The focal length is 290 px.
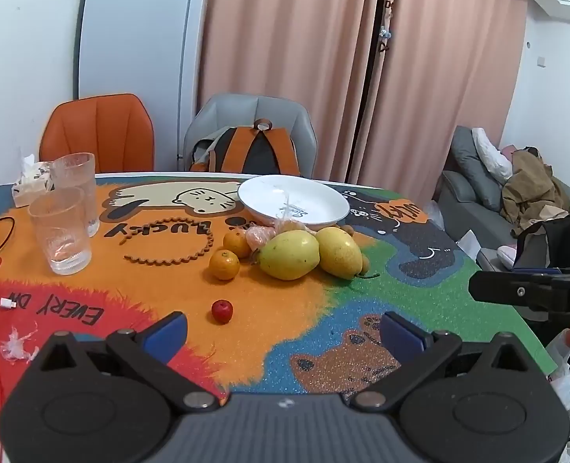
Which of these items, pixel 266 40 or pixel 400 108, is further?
pixel 400 108

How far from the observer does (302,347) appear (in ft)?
0.975

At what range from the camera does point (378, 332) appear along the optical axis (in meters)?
0.327

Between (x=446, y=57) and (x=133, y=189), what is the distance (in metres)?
2.079

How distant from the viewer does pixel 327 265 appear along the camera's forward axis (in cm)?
39.1

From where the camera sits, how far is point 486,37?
1458 mm

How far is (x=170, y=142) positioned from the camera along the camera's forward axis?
3.816ft

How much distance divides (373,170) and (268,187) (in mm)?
1508

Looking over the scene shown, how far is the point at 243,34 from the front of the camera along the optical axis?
1.363 m

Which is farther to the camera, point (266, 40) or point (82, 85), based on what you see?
point (266, 40)

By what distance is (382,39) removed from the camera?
4.694ft

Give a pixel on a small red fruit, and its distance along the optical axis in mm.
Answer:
(222, 308), 304 mm

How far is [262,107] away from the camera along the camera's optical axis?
1.039 meters

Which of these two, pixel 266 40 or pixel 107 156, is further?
pixel 266 40

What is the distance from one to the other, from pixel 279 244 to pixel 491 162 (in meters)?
2.152

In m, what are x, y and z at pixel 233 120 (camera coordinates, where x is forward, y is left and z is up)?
(1.011, 0.187, 0.410)

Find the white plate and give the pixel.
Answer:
(327, 212)

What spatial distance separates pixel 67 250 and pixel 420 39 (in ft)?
6.805

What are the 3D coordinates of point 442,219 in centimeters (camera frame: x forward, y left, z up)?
(202.9, -121.8, 10.4)
